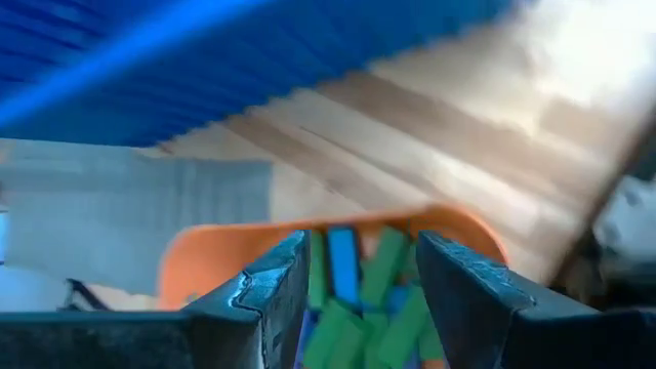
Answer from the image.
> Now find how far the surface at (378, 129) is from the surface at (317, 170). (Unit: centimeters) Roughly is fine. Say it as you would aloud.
eight centimetres
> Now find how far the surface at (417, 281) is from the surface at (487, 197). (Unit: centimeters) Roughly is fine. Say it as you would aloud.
ten centimetres
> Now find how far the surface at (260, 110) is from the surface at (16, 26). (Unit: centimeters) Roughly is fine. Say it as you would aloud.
twenty-nine centimetres
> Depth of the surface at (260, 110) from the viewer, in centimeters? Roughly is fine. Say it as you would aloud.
forty-one centimetres
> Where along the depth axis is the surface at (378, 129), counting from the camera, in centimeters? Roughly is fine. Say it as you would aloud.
thirty-five centimetres
